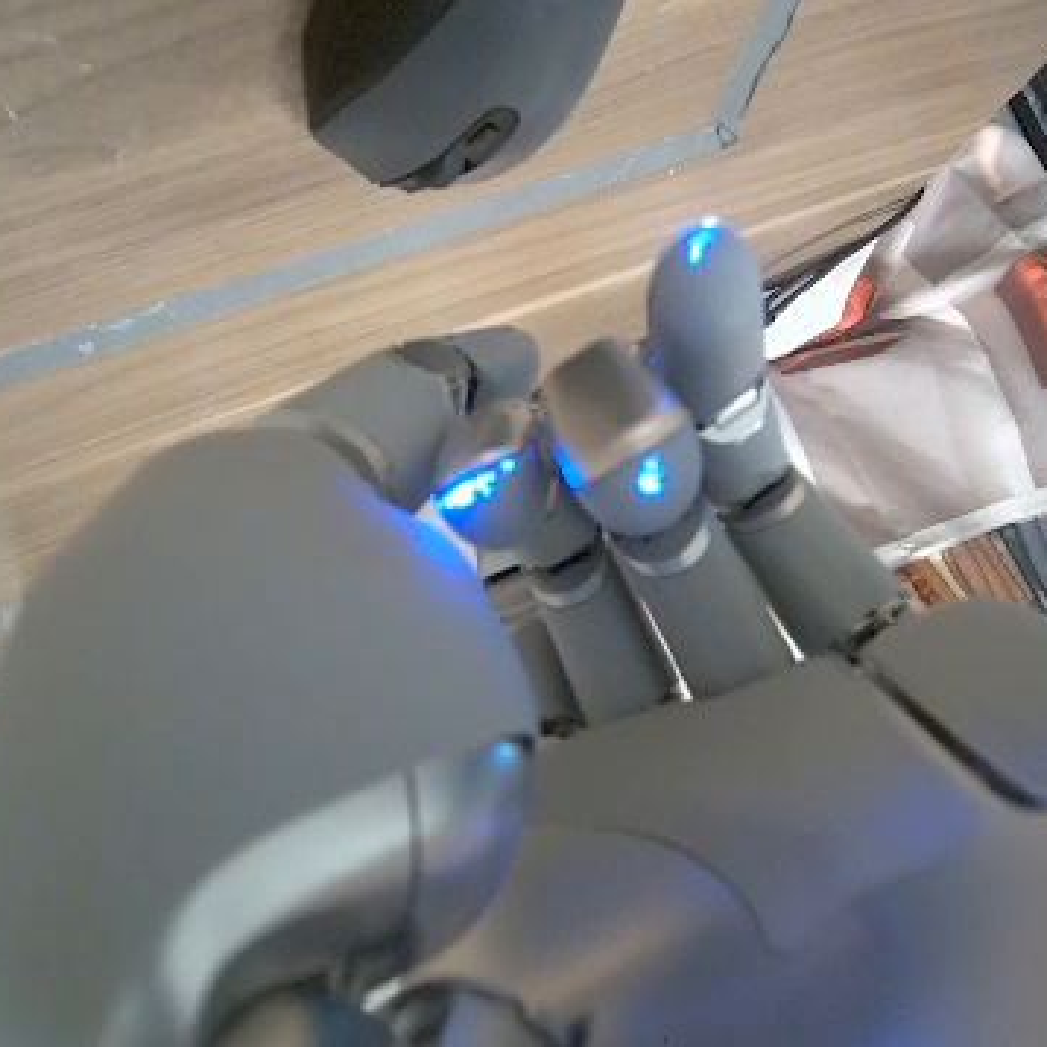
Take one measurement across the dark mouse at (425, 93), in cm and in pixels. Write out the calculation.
True span ≈ 7.2 cm
Edges: (305, 93), (580, 93)
Span in pixels = 580 - 305 = 275 px
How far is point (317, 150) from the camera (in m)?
0.204
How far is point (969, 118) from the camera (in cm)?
37.1
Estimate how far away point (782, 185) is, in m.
0.357
